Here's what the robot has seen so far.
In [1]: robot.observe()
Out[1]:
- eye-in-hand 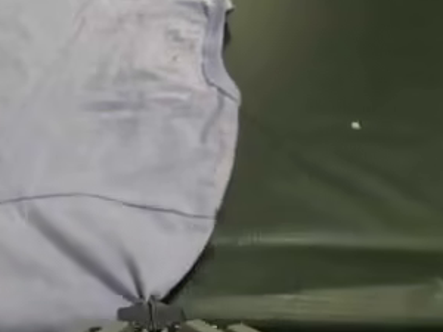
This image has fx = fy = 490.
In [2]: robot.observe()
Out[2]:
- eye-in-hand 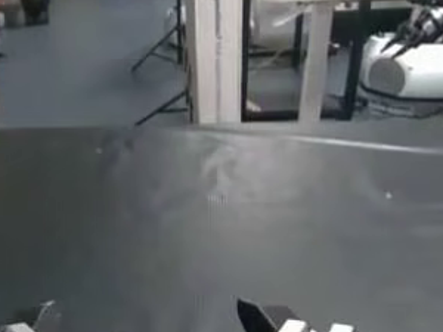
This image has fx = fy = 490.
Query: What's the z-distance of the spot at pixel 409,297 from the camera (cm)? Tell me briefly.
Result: Close to 34.3 centimeters.
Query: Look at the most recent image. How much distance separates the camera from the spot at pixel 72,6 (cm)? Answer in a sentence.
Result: It's roughly 530.4 centimeters from the lens.
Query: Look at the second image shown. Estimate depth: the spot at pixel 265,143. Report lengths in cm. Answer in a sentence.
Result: The depth is 53.6 centimeters.
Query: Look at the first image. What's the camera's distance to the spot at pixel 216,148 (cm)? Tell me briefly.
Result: Depth: 33.7 centimeters.
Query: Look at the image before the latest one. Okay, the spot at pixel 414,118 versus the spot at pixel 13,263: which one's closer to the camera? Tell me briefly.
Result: The spot at pixel 13,263.
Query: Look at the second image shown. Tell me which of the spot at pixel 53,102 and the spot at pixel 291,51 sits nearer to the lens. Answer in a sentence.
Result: The spot at pixel 53,102 is closest.
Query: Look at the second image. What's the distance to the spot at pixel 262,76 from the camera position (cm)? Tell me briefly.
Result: 318.1 centimeters, roughly.
